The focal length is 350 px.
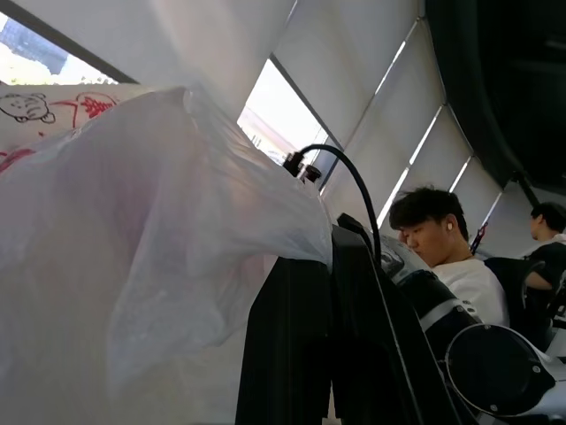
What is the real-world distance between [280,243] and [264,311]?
1.8 centimetres

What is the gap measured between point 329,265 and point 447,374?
23.7cm

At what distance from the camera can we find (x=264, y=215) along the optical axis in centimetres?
8.5

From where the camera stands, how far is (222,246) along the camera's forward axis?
9.0 cm

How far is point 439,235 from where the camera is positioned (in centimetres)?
96.1

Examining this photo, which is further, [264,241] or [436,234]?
[436,234]

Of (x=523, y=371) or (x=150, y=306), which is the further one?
(x=523, y=371)

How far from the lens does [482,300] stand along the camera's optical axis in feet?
2.98

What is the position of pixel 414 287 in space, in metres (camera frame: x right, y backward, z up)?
(0.114, -0.304, -0.064)

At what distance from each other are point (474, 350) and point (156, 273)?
250 millimetres

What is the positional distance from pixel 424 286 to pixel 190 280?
0.26 meters

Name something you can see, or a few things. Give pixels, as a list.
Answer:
- seated person (441, 248)

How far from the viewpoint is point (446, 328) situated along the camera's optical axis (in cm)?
28.0

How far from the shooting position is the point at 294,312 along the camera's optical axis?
6.5 centimetres

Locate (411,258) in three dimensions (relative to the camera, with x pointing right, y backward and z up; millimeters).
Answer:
(120, -326, -42)

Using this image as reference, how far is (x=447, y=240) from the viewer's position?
96.4 centimetres

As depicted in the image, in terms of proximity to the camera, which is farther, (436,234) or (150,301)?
(436,234)

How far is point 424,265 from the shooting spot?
1.063 ft
